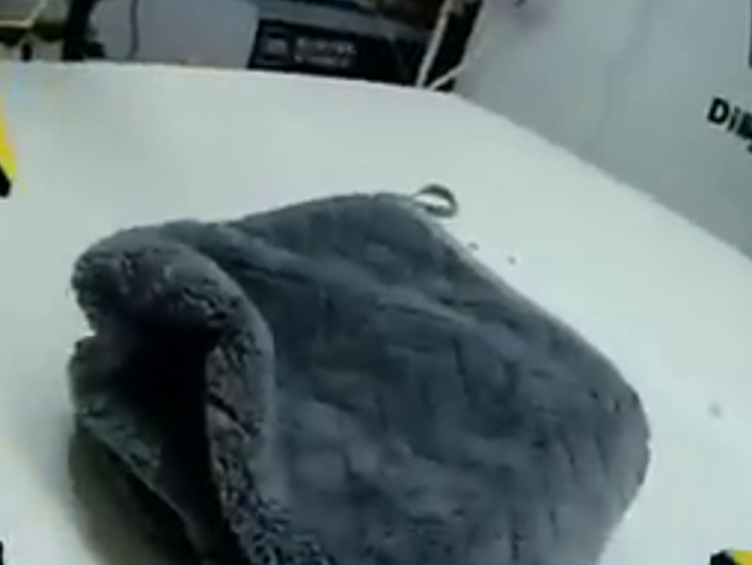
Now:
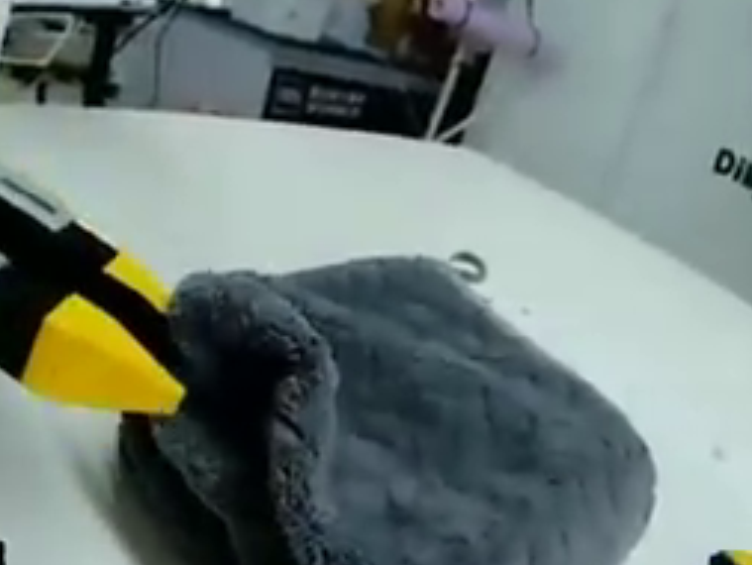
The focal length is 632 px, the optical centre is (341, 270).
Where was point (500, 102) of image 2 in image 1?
[490, 51]
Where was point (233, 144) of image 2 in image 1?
[207, 92]
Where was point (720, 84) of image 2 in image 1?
[713, 34]
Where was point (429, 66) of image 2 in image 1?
[418, 15]
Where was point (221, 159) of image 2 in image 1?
[198, 109]
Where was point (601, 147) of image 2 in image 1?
[592, 96]
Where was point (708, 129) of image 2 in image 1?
[702, 78]
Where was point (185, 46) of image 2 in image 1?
[167, 0]
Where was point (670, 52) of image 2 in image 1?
[661, 1]
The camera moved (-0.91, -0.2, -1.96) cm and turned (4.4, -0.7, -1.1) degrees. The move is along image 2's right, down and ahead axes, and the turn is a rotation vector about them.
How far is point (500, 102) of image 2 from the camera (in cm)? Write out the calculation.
Match in image 1: (490, 51)
Lens distortion: too large to triangulate
Depth ≈ 273.6 cm
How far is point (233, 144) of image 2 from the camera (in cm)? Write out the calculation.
Match in image 1: (207, 92)
Lens distortion: too large to triangulate
Depth ≈ 71.9 cm
